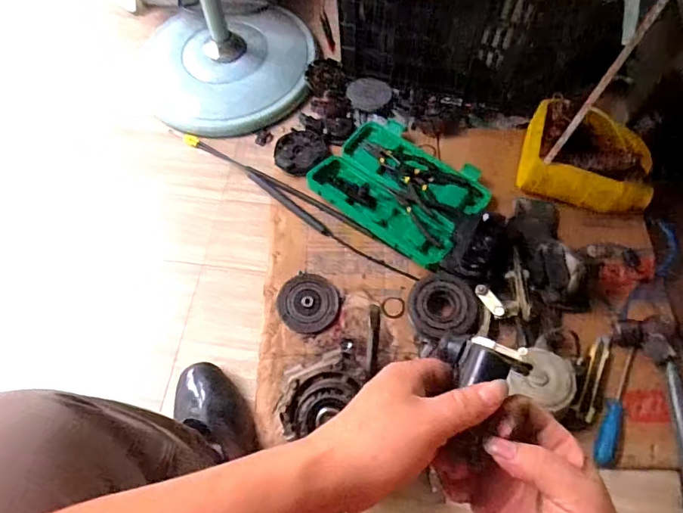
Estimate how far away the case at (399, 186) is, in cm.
91.4
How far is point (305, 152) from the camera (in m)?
0.957
